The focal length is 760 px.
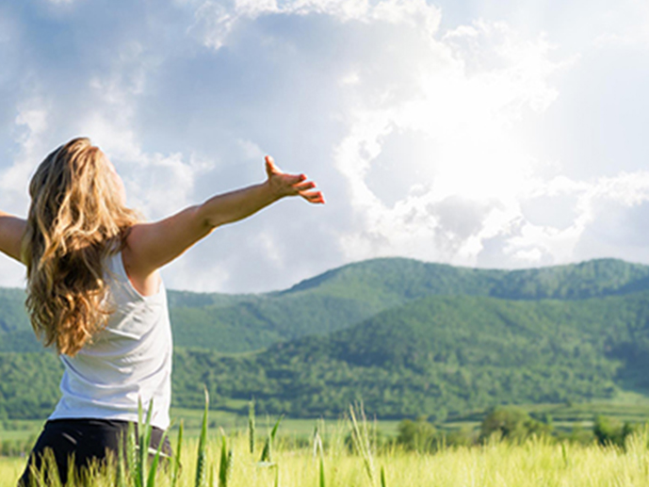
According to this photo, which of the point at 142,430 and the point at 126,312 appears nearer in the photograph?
the point at 142,430

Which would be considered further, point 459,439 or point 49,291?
point 459,439

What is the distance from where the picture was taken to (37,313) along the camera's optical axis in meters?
3.21

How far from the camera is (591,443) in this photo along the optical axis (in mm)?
7674

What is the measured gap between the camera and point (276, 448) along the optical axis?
2.98 m

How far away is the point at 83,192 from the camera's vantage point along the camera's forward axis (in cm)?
327

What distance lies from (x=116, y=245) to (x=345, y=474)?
1.36 metres

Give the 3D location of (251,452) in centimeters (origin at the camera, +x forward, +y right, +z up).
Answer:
(246, -24, -68)

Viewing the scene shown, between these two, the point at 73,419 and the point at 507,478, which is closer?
the point at 73,419

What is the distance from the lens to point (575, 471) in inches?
171

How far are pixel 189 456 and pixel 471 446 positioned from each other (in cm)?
439

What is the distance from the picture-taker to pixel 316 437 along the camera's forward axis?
2.83 meters

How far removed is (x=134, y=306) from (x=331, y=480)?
1088 millimetres

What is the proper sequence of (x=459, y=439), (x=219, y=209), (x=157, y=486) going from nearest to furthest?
(x=157, y=486) < (x=219, y=209) < (x=459, y=439)

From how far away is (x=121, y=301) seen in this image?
3.18m

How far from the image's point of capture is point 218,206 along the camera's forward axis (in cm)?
294

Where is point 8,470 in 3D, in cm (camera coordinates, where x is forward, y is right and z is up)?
(788, -331, -238)

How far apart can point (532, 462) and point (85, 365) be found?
126 inches

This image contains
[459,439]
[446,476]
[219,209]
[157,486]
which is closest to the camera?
[157,486]

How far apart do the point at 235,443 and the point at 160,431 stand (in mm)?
332

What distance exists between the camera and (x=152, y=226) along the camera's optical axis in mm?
3194

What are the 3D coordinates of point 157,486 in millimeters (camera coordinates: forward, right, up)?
(2487, -549, -800)

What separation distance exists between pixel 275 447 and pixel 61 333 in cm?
99
